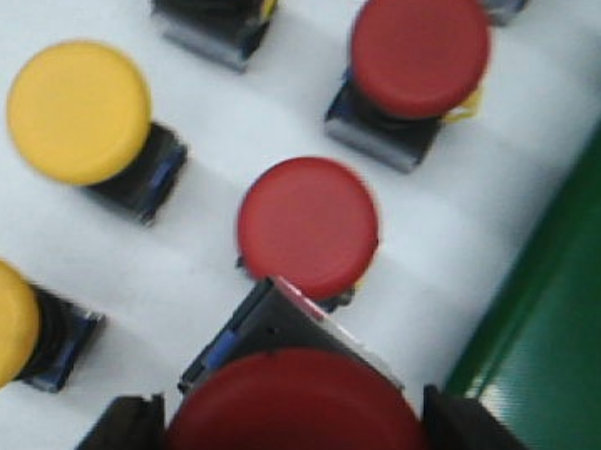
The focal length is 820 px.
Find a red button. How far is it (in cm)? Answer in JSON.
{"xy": [419, 37], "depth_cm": 21.8}
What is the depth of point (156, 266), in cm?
28.8
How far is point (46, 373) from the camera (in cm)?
26.0
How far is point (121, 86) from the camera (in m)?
0.217
